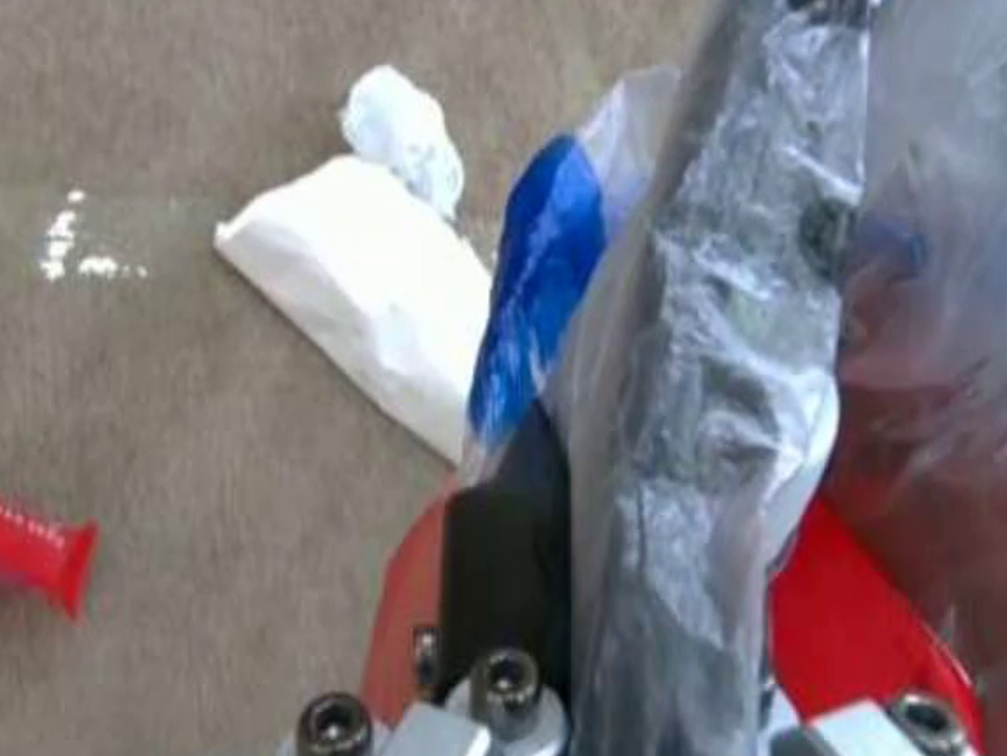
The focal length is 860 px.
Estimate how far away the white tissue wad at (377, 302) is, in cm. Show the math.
Actual size: about 10.6 cm
Edges: (327, 355), (449, 228)
Size in pixels = sqrt((449 - 327)^2 + (355 - 228)^2) = 176 px
Distance from the camera = focal length * actual size / size in pixels = 860 * 10.6 / 176 = 51.8 cm
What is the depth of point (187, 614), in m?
0.438
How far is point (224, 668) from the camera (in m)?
0.440
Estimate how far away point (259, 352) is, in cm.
50.2
